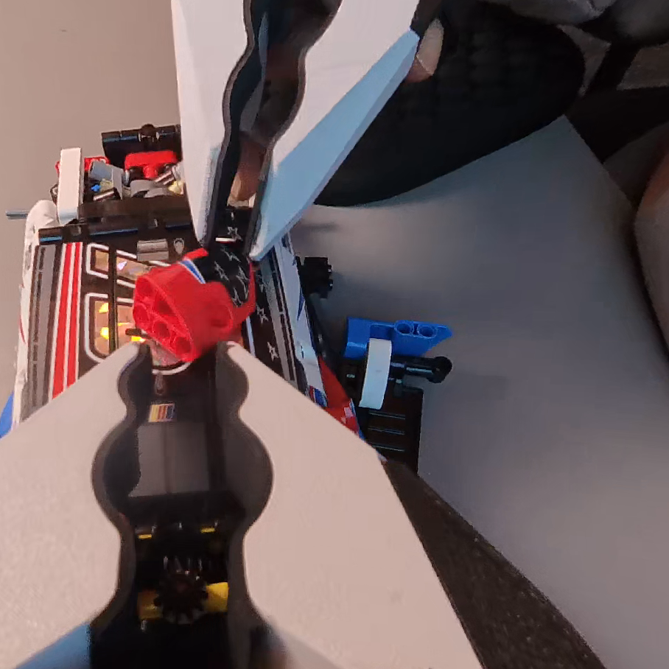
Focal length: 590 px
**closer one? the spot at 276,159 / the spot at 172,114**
The spot at 276,159, by the look of it.

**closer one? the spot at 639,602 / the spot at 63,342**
The spot at 63,342, by the look of it.

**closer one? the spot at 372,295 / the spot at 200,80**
The spot at 200,80, by the look of it.

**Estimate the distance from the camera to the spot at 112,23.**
36.5 cm or so.

